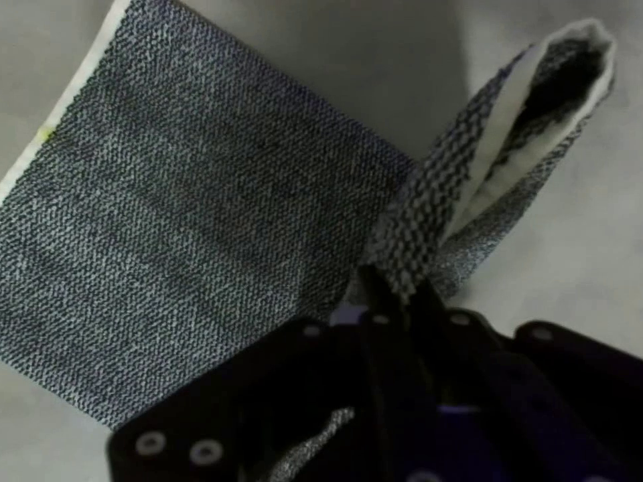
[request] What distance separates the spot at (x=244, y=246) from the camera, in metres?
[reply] ~0.293 m
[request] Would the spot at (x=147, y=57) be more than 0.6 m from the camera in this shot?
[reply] No
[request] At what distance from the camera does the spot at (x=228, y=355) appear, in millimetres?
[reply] ~298 mm
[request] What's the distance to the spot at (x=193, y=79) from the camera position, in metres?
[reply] ~0.286 m
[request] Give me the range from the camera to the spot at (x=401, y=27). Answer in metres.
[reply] ~0.313 m
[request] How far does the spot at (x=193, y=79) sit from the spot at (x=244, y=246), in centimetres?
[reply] ~10.2 cm
